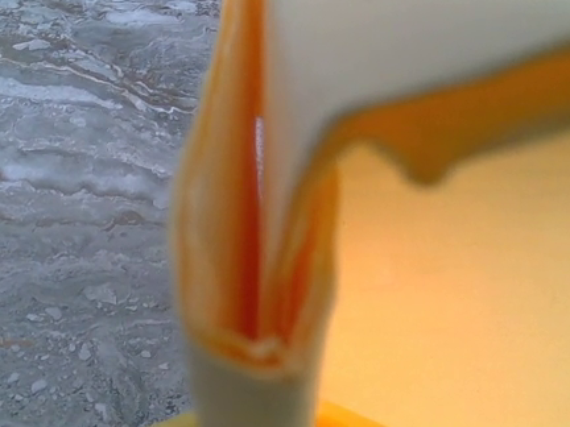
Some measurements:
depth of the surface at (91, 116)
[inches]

around 8.7 in

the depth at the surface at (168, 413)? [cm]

around 14.8 cm

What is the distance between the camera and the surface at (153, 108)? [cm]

around 23.6 cm

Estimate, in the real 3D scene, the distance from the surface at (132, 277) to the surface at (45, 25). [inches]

around 6.1 in

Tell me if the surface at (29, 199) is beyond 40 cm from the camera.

no

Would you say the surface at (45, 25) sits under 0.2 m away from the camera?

no

